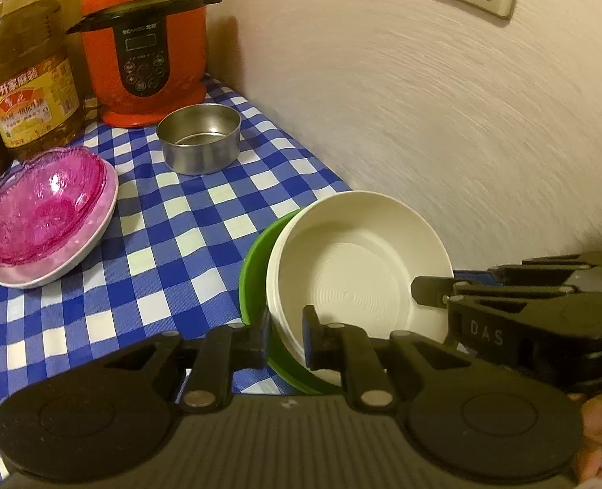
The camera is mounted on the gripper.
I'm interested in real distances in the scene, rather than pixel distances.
Between the point at (249, 37) and the point at (137, 354), the distance is 52.0 cm.
Comparing the point at (163, 214) and the point at (137, 354), the more distant object is the point at (163, 214).
Between the point at (36, 214) and the point at (249, 37), the one lying at greater depth is the point at (249, 37).
Measured from the camera, the point at (340, 82) is 32.0 cm away.
From the viewpoint of this photo, the point at (53, 307) is 22.0 cm away.
The estimated depth of the point at (400, 15) from the camera is 21.2 cm.
